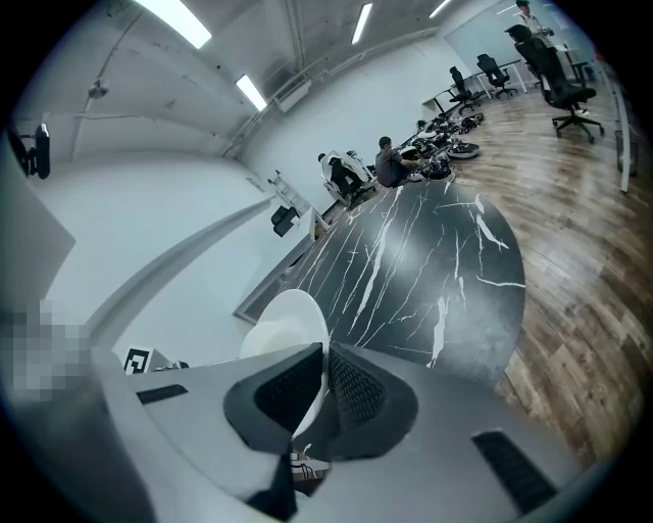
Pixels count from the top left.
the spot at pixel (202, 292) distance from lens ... 108.3 cm
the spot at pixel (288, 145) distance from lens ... 346.4 cm
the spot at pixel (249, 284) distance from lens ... 142.6 cm
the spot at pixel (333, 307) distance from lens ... 34.5 cm
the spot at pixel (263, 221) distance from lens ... 284.3 cm
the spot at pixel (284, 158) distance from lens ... 363.4 cm
